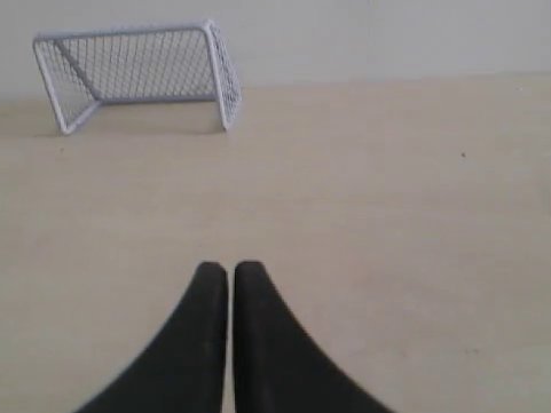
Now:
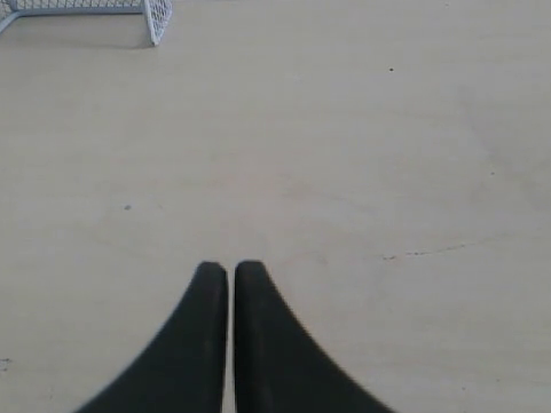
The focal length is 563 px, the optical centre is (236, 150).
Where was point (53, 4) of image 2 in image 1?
[132, 93]
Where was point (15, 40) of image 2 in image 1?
[98, 128]
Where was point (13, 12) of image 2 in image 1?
[96, 100]
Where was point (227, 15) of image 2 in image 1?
[294, 101]
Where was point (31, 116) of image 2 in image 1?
[112, 200]
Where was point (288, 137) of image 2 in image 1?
[358, 225]
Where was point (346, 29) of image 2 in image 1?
[413, 114]
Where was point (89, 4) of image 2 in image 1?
[165, 92]
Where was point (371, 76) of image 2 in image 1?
[441, 162]
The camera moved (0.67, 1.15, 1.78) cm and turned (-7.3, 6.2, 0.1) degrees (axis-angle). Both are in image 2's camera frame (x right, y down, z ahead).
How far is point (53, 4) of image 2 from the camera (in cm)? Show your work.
In image 1: (132, 93)
Lens distortion: small
Without the rotation = (132, 93) rotated by (7.3, -6.2, -0.1) degrees = (64, 17)
Parallax in y = 17 - 4 = 13 px
Pixels from centre = 17 - 150 = -133 px
Depth = (focal length * move down - pixels from centre * move ahead) / parallax = (563 * 1.15 - (-133) * 1.78) / 13 = (647.45 - (-236.74)) / 13 = 884.19 / 13 = 68.0 cm
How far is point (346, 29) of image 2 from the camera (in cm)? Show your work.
In image 1: (413, 114)
Lens distortion: small
Without the rotation = (413, 114) rotated by (7.3, -6.2, -0.1) degrees = (350, 43)
Parallax in y = 43 - 29 = 14 px
Pixels from centre = 43 - 150 = -107 px
Depth = (focal length * move down - pixels from centre * move ahead) / parallax = (563 * 1.15 - (-107) * 1.78) / 14 = (647.45 - (-190.46)) / 14 = 837.91 / 14 = 59.9 cm
